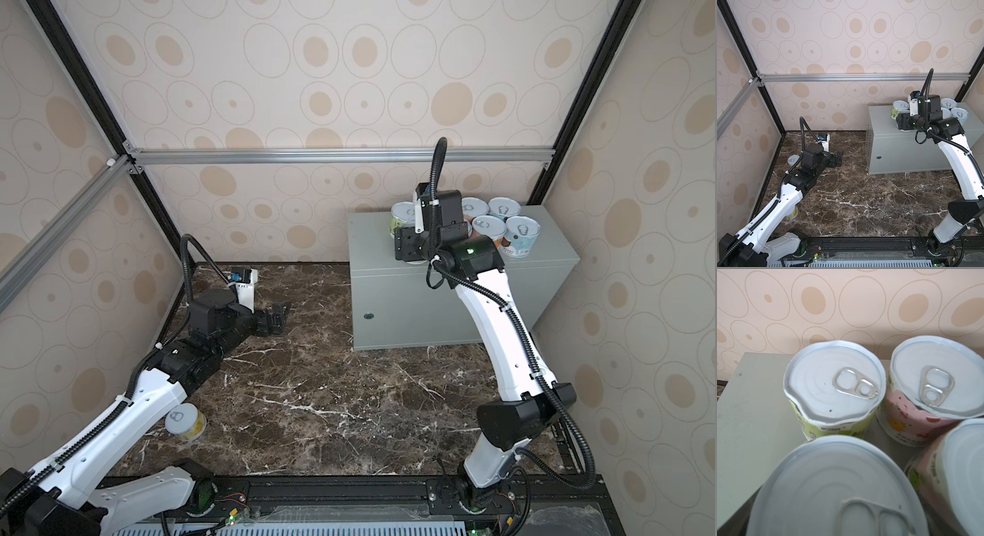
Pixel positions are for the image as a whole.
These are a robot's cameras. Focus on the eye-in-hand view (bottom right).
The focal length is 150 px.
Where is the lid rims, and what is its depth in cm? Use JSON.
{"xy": [830, 420], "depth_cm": 9.2}
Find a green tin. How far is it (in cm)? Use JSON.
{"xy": [832, 391], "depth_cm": 10.1}
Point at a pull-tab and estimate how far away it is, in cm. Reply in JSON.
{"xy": [854, 385], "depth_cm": 10.1}
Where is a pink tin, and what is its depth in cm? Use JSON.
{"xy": [943, 379], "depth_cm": 10.8}
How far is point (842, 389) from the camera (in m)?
0.101
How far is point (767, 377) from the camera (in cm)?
19.1
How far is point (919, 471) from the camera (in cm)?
10.3
